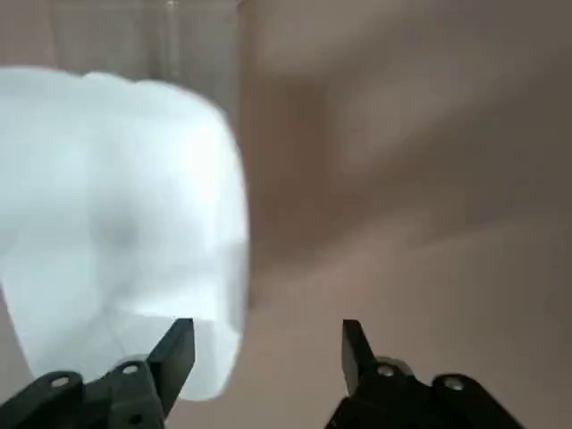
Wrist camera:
> If you measured from the camera, would the spot at pixel [244, 81] or the spot at pixel [218, 414] be closer?
the spot at pixel [244, 81]
> Depth of the spot at pixel [140, 117] from the viewer in inches? Roughly is fine. Say it as you would aloud.
seven inches
> Taking 20 inches as the threshold, is the spot at pixel [487, 345] beyond it from the camera? Write 1 for yes and 0 for no.
0
> Estimate how far from the lens the spot at pixel [113, 93] is. Answer in inches. Roughly is fine. Say it as you would aloud.
six inches
> What is the distance between the camera and the spot at pixel [214, 78] in inches? Roughly is fine. Say it as you would aloud.
nine inches
> How far do you reckon the spot at pixel [113, 93] is from the spot at pixel [244, 81] in inches? Roughly is fine. Say it as you would aloud.
four inches
> how far away is the spot at pixel [263, 88] from the camera in this shot
Answer in inches. Roughly is fine. Say it as you would aloud.
nine inches
> Next, the distance between the spot at pixel [218, 414] and the spot at pixel [140, 117]. Answer in inches. Roughly is fine. Say it as you would aloud.
twelve inches
